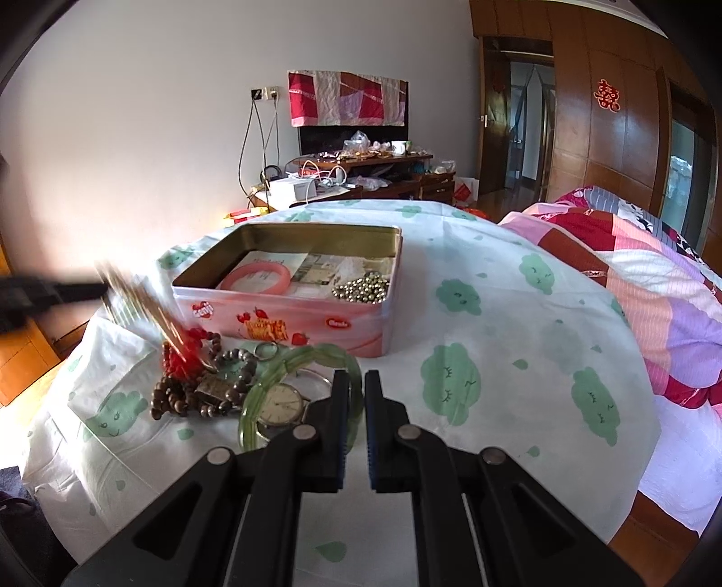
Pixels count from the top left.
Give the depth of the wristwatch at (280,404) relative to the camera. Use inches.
approximately 6.2 in
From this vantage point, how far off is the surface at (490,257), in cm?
approximately 31.4 cm
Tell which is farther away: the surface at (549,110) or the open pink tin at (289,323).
the surface at (549,110)
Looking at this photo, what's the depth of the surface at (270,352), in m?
approximately 0.210 m
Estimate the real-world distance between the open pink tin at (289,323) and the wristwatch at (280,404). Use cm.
approximately 6.4 cm
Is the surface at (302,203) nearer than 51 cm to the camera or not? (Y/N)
N
